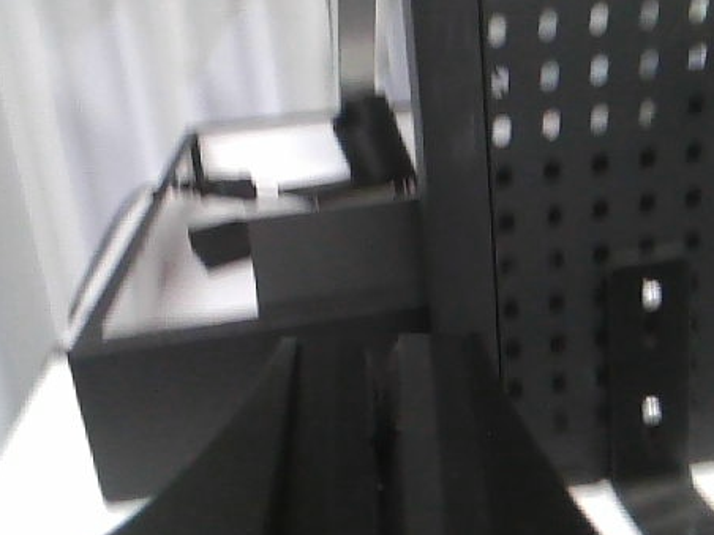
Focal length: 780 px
I want to know how far pixel (41, 463) is from the camera.
1: 23.2 centimetres
2: 35.8 centimetres
Answer: 2
Distance of pixel (608, 161) from the lens?
1: 11.9 centimetres
2: 24.9 centimetres
Answer: 2
Can you measure pixel (608, 161) to pixel (348, 74)?
1: 18.9 centimetres
2: 28.8 centimetres
3: 44.0 centimetres
4: 67.2 centimetres
Answer: 3
i need the depth for pixel (435, 310)
1: 26.6 centimetres
2: 46.3 centimetres
Answer: 1
Estimate how far from the lens pixel (520, 216) is.
1: 39.2 centimetres
2: 93.8 centimetres
3: 60.6 centimetres
4: 25.3 centimetres
Answer: 4
What depth does the camera see pixel (158, 467) at?
1: 31.6 centimetres
2: 18.5 centimetres
Answer: 1
So how far away from us is pixel (348, 74) in this picture?
1: 125.2 centimetres
2: 65.9 centimetres
Answer: 2
